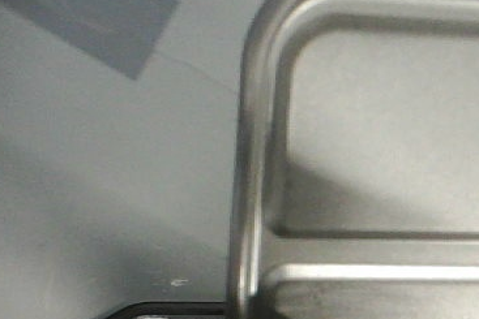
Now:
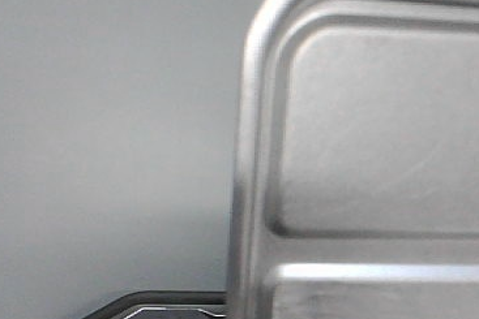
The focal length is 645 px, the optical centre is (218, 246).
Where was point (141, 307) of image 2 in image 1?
[143, 318]
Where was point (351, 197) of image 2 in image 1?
[351, 198]
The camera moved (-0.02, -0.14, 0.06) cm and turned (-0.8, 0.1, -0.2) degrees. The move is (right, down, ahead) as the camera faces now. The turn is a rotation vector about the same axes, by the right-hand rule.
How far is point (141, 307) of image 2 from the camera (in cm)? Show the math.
In image 1: (143, 318)
Lens distortion: small
Without the rotation = (143, 318) rotated by (0.8, -0.1, 0.2) degrees = (142, 309)
Shift in y = 309 - 307 = 2 px, too small to triangulate
Depth by eye ~ 80.0 cm
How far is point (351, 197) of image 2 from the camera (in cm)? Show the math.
In image 1: (351, 198)
Lens distortion: small
Without the rotation = (351, 198) rotated by (0.8, -0.1, 0.2) degrees = (350, 189)
Shift in y = 189 - 197 = -8 px, too small to triangulate
Depth by eye ~ 12.9 cm
